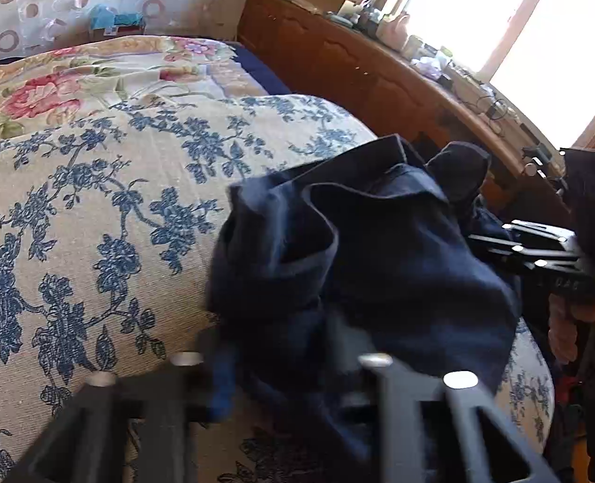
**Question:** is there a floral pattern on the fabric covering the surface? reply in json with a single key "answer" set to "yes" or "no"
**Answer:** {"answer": "yes"}

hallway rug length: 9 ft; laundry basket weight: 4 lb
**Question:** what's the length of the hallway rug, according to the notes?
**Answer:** 9 ft

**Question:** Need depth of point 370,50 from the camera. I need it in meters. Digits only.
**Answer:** 1.056

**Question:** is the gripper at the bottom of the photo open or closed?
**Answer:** it's open

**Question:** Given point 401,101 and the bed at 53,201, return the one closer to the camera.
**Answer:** bed at 53,201

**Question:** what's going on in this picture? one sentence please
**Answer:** a dark navy piece of cloth is bunched up on a flower-patterned cover, with gripper jaws in front of it, another gripper at the right, and a cluttered wooden unit by a bright window behind.

